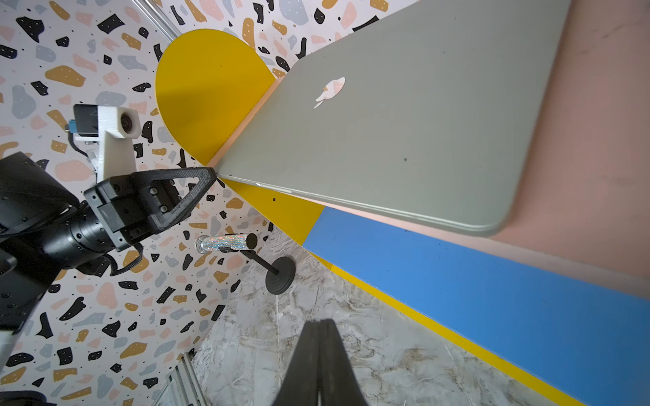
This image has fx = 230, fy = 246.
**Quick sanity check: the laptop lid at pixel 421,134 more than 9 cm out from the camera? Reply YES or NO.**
YES

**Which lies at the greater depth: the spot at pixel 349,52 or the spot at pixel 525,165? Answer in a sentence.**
The spot at pixel 349,52 is further.

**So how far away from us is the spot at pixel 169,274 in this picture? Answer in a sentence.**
Its depth is about 72.7 cm.

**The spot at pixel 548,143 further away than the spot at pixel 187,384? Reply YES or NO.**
NO

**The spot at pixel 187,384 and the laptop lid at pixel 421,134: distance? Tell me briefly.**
About 91.8 cm.

